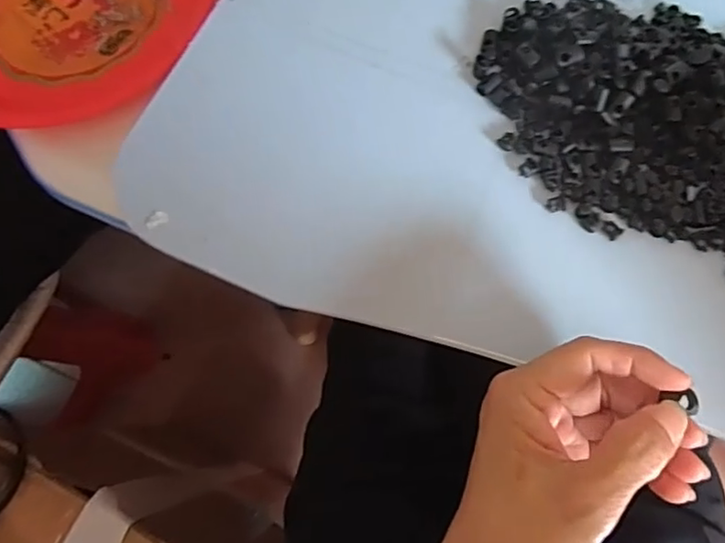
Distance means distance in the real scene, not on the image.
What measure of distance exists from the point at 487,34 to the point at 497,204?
110 mm

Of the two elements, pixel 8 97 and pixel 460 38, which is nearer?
pixel 460 38

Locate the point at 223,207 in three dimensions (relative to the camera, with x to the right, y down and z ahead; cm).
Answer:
(-7.5, -3.7, 33.4)

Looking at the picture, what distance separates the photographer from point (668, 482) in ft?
0.834

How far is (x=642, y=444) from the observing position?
229 millimetres

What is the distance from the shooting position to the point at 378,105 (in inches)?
13.68

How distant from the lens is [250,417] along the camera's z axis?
1.068 meters

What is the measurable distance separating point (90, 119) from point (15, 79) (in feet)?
0.189

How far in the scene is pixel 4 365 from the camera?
637mm

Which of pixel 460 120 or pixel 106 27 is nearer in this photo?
pixel 460 120

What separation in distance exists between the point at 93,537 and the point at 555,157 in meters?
0.478

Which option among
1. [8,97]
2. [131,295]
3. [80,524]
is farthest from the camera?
[131,295]

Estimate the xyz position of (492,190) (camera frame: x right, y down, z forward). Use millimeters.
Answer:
(75, -47, 328)

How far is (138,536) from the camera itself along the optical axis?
0.535 meters

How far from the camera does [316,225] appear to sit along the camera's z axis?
13.03 inches

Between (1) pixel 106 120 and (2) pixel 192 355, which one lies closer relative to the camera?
(1) pixel 106 120

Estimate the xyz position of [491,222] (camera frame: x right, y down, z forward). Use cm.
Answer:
(7.3, -2.9, 32.5)

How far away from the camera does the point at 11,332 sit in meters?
0.627

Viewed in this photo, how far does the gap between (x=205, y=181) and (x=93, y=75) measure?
0.180 metres

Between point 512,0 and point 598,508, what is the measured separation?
289 mm

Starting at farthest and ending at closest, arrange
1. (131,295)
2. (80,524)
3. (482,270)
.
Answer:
(131,295), (80,524), (482,270)

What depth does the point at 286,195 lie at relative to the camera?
0.336 meters

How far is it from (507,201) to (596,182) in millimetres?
52
